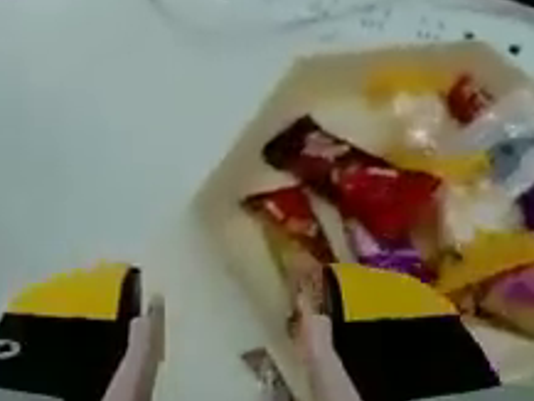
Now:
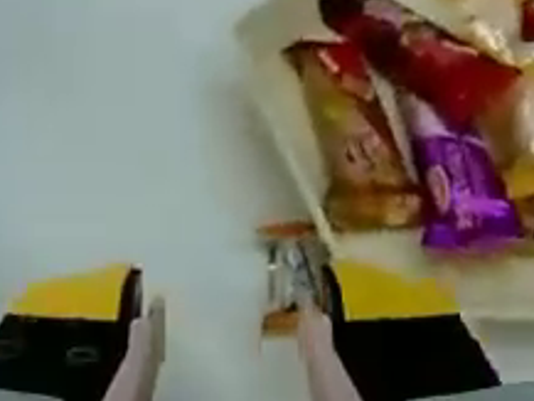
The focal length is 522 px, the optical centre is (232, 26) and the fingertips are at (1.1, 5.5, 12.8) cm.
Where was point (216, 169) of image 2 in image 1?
[204, 312]
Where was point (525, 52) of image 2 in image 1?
[455, 144]
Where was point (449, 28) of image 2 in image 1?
[376, 149]
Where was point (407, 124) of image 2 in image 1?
[351, 246]
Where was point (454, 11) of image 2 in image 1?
[385, 123]
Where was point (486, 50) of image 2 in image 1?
[411, 161]
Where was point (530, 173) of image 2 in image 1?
[456, 269]
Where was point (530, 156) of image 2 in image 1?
[455, 255]
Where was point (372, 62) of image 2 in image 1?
[318, 193]
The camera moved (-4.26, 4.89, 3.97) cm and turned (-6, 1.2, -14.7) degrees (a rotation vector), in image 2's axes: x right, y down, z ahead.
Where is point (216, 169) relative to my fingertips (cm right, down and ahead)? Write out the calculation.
Match in image 1: (204, 312)
Lens distortion: too large to triangulate
Depth ≈ 18.9 cm
Right of the camera = (x − centre x) × depth ÷ focal length = (216 − 232) × 18.9 ÷ 522 = -0.6 cm
Down from the camera = (y − centre y) × depth ÷ focal length = (169 − 26) × 18.9 ÷ 522 = 5.2 cm
From the fingertips = (right, down, depth) − fingertips = (-0.6, 5.2, 18.9) − (1.1, 5.5, 12.8) = (-1.7, -0.3, 6.1) cm
Would the fingertips close on that exact spot? no
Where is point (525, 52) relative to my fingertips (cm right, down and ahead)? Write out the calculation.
Match in image 1: (455, 144)
Lens distortion: too large to triangulate
Depth ≈ 21.4 cm
Right of the camera ≈ 13.5 cm
Down from the camera ≈ 1.2 cm
From the fingertips = (right, down, depth) − fingertips = (13.5, 1.2, 21.4) − (1.1, 5.5, 12.8) = (12.4, -4.3, 8.6) cm
Would the fingertips close on that exact spot? no
